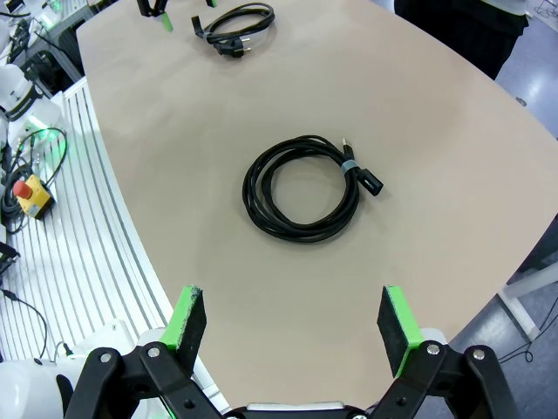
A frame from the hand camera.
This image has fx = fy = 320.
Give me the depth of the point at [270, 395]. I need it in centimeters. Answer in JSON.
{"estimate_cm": 29.1}
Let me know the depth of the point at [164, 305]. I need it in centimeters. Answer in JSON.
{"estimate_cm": 49.5}
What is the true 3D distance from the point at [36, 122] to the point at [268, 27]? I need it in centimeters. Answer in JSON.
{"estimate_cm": 70.6}
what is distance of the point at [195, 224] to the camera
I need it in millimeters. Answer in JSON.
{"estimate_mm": 383}
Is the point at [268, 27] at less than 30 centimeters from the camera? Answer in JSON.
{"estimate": false}
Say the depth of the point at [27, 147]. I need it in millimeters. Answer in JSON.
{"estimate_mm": 685}
